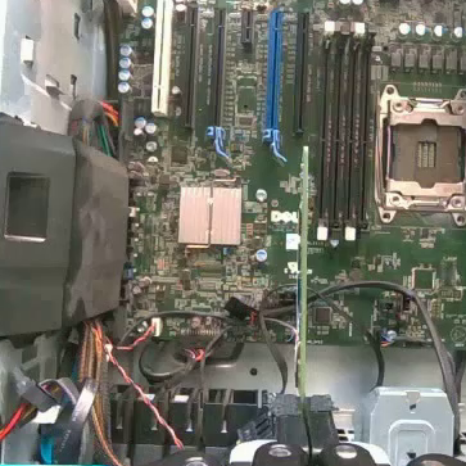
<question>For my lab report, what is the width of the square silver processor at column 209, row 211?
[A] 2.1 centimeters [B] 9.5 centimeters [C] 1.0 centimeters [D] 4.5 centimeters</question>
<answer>D</answer>
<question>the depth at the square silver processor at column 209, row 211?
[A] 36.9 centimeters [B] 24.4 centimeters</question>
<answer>A</answer>
